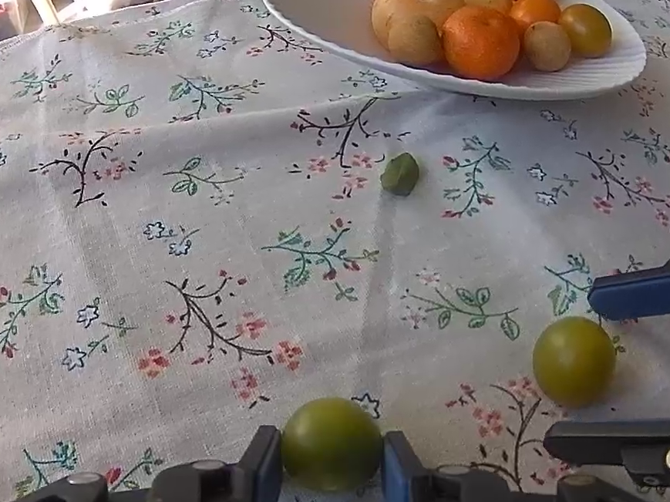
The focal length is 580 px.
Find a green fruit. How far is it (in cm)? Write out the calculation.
Pixel: (331, 443)
Edge pixels: (332, 397), (332, 491)
Size in the image = 491 - 397 = 94 px
Actual size ≈ 2.6 cm
Distance from the camera = focal length · actual size / size in the image = 580 · 2.6 / 94 = 16.0 cm
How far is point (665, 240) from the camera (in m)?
0.224
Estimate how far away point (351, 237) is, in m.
0.223
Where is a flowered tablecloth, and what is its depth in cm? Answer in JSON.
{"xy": [55, 261], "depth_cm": 20.8}
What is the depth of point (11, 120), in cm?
26.3
